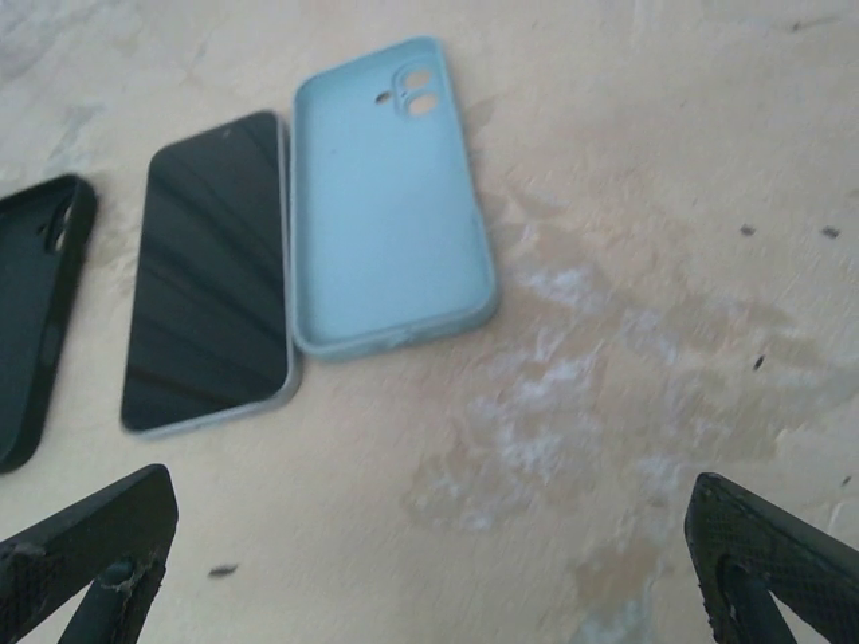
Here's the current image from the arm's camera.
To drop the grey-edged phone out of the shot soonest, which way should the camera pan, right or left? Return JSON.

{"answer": "right"}

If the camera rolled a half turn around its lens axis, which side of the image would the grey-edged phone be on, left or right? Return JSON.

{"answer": "right"}

